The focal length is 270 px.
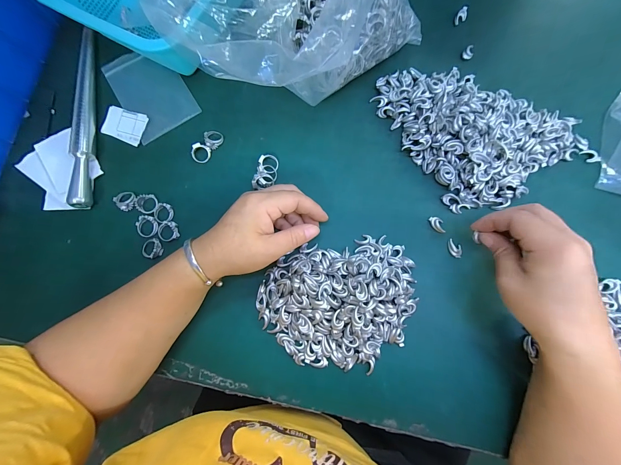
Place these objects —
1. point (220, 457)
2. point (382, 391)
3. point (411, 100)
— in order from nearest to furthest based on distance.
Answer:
point (220, 457), point (382, 391), point (411, 100)

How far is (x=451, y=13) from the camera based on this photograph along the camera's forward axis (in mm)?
336

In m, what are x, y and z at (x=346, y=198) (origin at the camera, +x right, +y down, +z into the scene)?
(0.041, -0.038, 0.302)

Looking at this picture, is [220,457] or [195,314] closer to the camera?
[220,457]

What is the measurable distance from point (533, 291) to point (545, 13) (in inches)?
14.04

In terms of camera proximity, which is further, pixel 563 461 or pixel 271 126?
pixel 271 126

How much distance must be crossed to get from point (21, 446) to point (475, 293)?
0.362 metres

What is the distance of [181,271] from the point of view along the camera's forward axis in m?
0.233

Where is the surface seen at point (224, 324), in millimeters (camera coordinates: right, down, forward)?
(-91, 98, 284)

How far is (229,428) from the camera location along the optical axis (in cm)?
21.5

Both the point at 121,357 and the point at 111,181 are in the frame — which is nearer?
the point at 121,357

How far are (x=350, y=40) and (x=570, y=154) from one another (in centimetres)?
27.5

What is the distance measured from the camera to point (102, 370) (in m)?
0.220

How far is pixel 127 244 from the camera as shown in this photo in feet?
0.977

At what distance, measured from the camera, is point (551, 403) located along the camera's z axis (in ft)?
0.680

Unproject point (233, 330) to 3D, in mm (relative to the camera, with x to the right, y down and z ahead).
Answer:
(-82, 104, 282)

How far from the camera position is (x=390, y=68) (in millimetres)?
323

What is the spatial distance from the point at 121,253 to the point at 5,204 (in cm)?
16.8

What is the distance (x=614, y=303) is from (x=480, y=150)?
199mm

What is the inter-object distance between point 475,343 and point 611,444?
0.101 metres

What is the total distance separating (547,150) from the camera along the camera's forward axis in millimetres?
292

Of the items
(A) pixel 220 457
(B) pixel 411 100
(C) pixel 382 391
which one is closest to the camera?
(A) pixel 220 457

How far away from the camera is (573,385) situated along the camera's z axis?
0.194 metres
